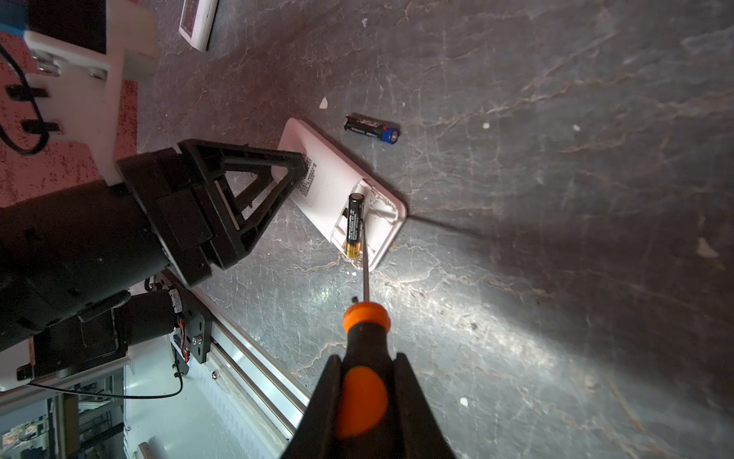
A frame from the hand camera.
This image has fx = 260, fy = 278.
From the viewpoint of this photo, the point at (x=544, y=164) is 12.4 centimeters away.
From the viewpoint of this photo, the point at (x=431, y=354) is 16.3 centimeters away.
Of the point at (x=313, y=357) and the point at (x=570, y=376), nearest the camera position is the point at (x=570, y=376).
